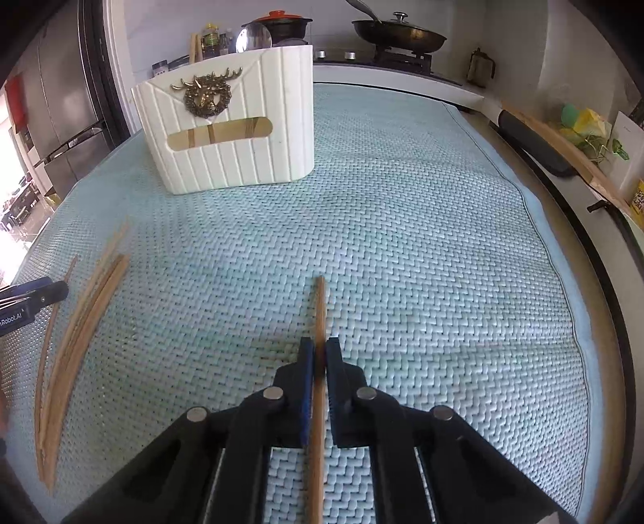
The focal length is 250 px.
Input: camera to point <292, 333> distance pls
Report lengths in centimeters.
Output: ~13.3 cm
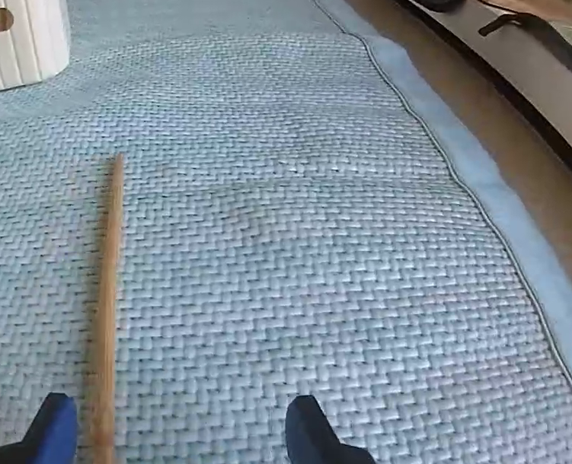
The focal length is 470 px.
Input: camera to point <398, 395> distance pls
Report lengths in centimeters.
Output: ~16.0 cm
